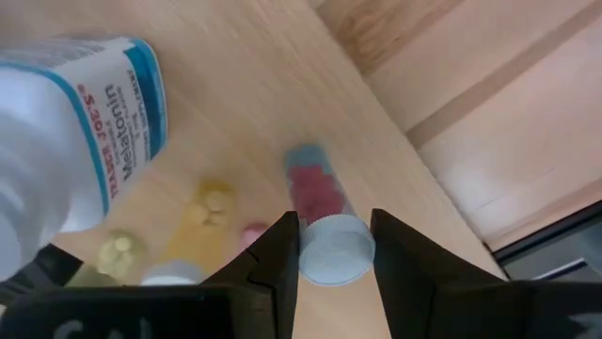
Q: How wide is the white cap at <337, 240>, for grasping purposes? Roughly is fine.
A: 2 centimetres
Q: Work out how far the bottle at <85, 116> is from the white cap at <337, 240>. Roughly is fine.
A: 8 centimetres
